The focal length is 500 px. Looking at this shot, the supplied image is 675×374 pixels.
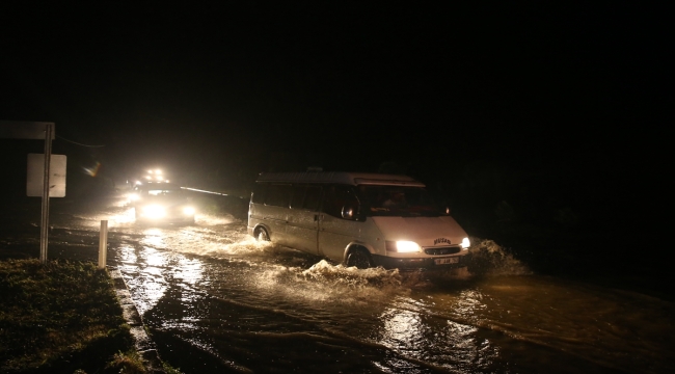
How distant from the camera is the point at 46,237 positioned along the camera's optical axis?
28.7ft

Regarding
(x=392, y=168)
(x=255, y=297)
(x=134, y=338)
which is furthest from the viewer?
(x=392, y=168)

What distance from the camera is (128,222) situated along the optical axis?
1864 centimetres

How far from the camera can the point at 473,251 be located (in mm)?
11594

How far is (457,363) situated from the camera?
5.29m

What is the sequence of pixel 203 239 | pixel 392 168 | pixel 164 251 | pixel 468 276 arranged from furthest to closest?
pixel 392 168 → pixel 203 239 → pixel 164 251 → pixel 468 276

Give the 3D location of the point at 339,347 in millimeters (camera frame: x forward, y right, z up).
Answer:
(5711, 18, -1818)

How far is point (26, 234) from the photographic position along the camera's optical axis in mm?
14586

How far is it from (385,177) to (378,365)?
17.0ft

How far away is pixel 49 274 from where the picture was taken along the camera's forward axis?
8.18 meters

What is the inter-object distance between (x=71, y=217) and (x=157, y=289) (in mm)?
13960

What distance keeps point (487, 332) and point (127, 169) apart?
79.3m

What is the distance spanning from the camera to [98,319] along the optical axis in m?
5.97

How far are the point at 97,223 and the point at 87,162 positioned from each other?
179ft

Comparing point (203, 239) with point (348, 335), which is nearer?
point (348, 335)

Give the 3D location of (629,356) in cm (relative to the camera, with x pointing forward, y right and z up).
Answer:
(568, 329, -191)

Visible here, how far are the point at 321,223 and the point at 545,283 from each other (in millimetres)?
4463

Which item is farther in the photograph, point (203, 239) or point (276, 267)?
point (203, 239)

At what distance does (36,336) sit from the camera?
17.4 ft

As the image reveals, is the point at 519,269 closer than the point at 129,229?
Yes

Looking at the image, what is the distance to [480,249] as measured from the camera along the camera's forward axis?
11.7m

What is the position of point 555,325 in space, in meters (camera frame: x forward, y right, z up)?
(6.82, 2.94, -1.88)

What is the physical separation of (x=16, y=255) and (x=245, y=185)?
29632mm
